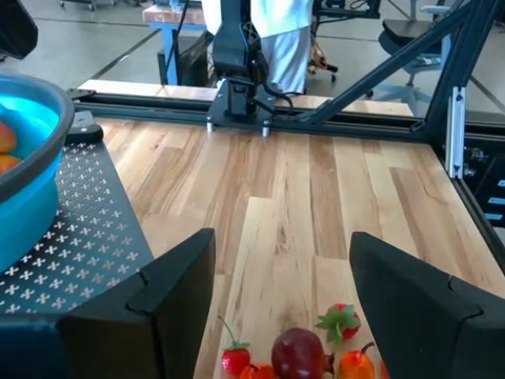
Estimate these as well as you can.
From the fingertips, how far forward (along the gripper axis) is the small round orange fruit at 2,161 in cm? No need to be exact. Format: JSON -> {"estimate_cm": 16}
Must the end effector translate rightward to align with the small round orange fruit at 2,161? Format: JSON -> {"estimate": false}
